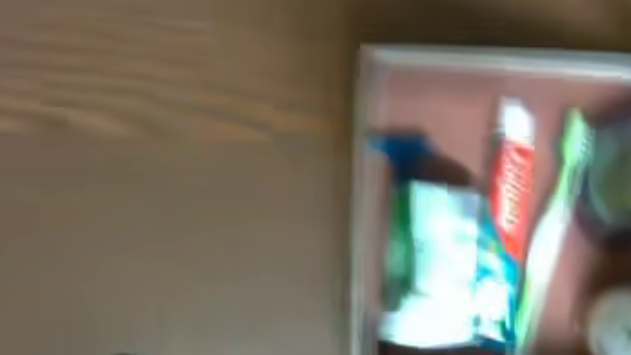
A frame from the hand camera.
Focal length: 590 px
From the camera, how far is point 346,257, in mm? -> 355 mm
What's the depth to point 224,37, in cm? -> 37.2 cm
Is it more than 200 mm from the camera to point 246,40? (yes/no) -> Yes
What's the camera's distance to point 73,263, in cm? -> 35.7 cm
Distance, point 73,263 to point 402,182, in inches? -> 7.7 in
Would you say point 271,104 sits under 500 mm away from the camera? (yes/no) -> Yes
